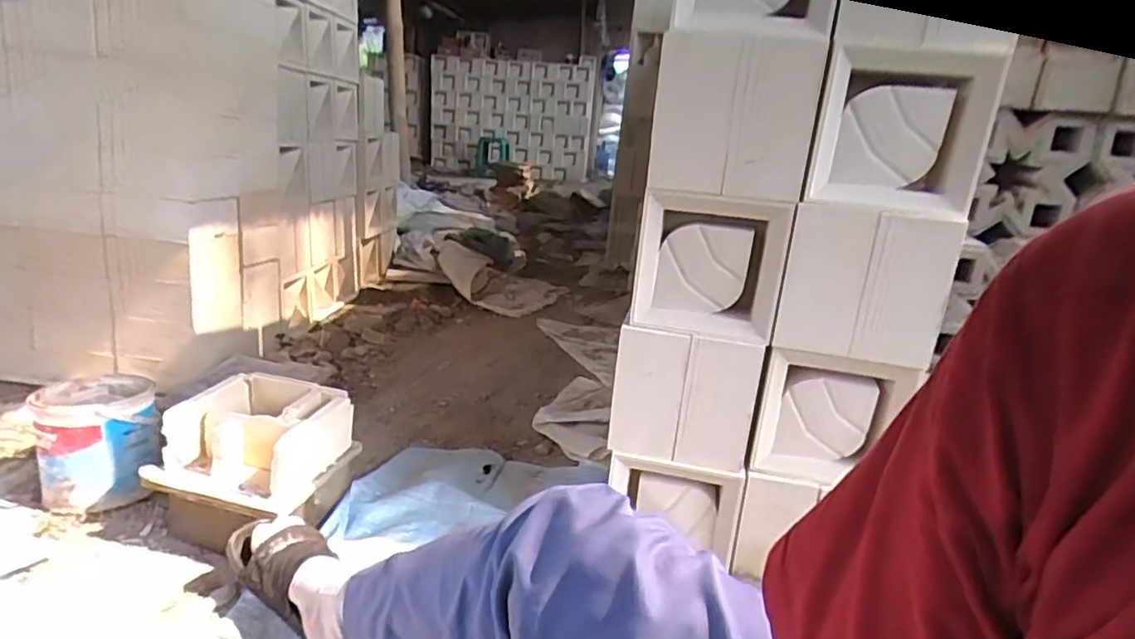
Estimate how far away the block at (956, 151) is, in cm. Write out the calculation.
Opposite edges: (804, 200), (1008, 53)
Physical span ≈ 34.2 cm
Apparent span = √((1008 - 804)² + (200 - 53)²) = 251 px
Focal length ≈ 650 px
Depth = focal length × physical span / apparent span = 650 × 34.2 / 251 = 88.6 cm
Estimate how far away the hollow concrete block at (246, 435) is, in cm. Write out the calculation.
Opposite edges: (163, 445), (353, 443)
Physical span ≈ 30.8 cm
Apparent span = √((353 - 163)² + (445 - 443)²) = 190 px
Depth = focal length × physical span / apparent span = 650 × 30.8 / 190 = 105.4 cm
